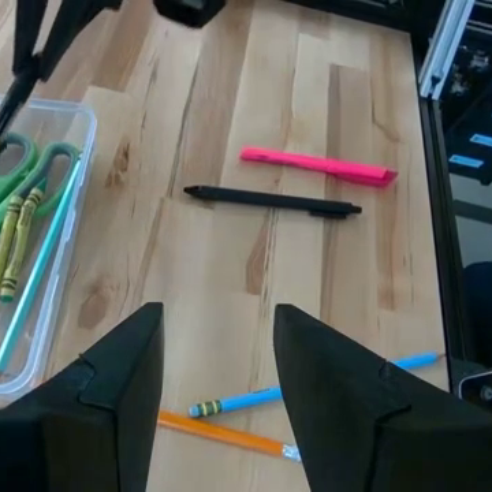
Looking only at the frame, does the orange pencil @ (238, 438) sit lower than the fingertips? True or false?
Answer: True
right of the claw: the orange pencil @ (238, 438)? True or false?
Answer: True
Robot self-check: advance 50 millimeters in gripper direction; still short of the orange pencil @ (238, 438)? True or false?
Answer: True
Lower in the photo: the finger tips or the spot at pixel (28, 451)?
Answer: The spot at pixel (28, 451)
